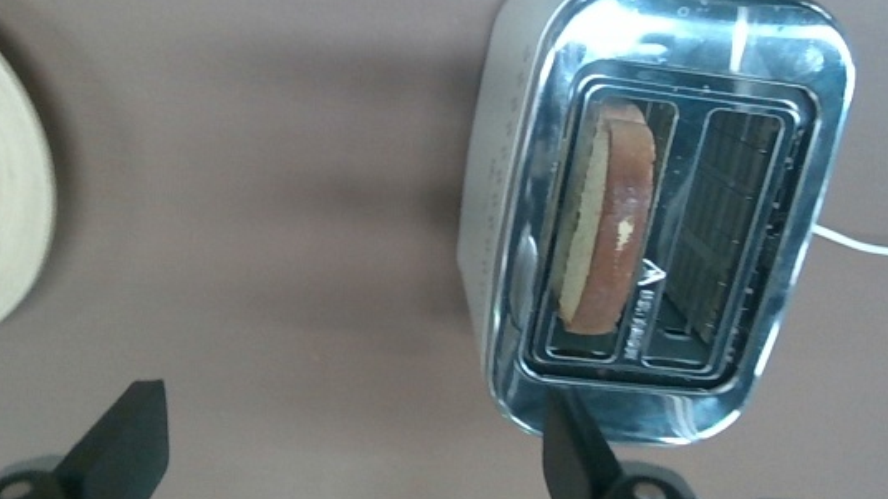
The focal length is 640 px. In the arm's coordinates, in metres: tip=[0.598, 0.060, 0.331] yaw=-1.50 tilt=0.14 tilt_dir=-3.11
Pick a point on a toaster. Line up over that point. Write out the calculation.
Toaster: at (524, 183)
Spot straight below the gripper: (388, 135)
Offset right in the picture ≈ 0.069 m
Offset up in the picture ≈ 0.012 m (measured in the arm's xy plane; from this camera angle, the point appears below the landing spot)
Picture right, in the arm's axes = (cos(yaw), sin(yaw)) = (cos(-1.50), sin(-1.50)) = (0.071, -0.997)
Picture up, in the arm's axes = (-sin(yaw), cos(yaw)) = (0.997, 0.071)
Move = offset right * picture right + offset up * picture up = 0.069 * (0.071, -0.997) + 0.012 * (0.997, 0.071) = (0.017, -0.068) m
Goal = tip + move = (0.598, 0.060) + (0.017, -0.068) = (0.615, -0.008) m
Length of the move = sqrt(0.017^2 + (-0.068)^2) = 0.070 m
Lined up already (within 0.02 m)? 0.070 >= 0.02, so no
